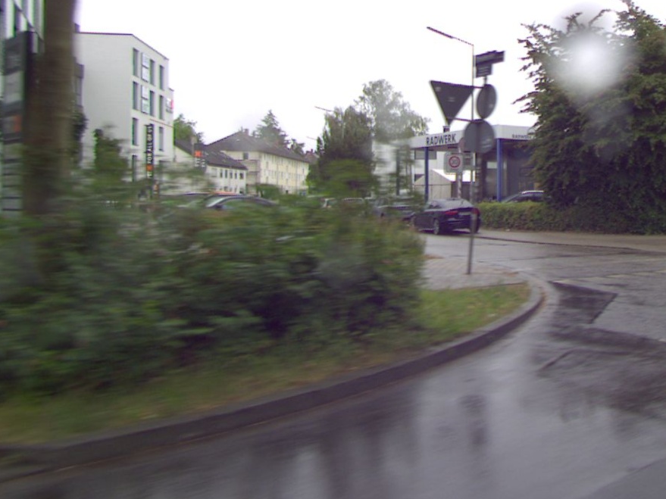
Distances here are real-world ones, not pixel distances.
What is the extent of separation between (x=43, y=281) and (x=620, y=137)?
2188 centimetres

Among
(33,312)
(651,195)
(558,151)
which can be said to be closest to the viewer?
(33,312)

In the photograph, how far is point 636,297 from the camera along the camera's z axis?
9.56 m

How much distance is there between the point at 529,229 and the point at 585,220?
2.94 metres

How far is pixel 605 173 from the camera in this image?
83.9 feet

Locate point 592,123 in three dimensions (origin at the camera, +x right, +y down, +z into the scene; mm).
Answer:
(8830, -4095, 24406)

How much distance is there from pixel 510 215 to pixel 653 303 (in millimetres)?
22364

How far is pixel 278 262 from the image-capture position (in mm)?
6755

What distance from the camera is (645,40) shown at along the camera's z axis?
2381 centimetres

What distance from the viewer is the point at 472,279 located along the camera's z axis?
34.5ft

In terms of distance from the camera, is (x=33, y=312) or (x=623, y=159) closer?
(x=33, y=312)

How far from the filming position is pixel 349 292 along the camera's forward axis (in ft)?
21.6

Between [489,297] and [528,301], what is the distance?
0.46m

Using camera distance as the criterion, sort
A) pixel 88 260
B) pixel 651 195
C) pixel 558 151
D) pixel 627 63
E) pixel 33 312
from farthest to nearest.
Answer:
pixel 558 151 > pixel 651 195 > pixel 627 63 > pixel 88 260 > pixel 33 312

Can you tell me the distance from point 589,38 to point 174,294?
91.2 ft

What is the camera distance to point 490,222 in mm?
32751

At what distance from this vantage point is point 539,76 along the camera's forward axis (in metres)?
28.4

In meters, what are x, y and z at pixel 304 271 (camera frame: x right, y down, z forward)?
(-0.22, 0.18, 6.58)

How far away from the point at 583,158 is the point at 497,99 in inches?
560

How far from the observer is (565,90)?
24945 millimetres

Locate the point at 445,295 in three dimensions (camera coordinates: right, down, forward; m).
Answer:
(1.37, 0.55, 9.13)

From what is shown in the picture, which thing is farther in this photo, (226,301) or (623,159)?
(623,159)
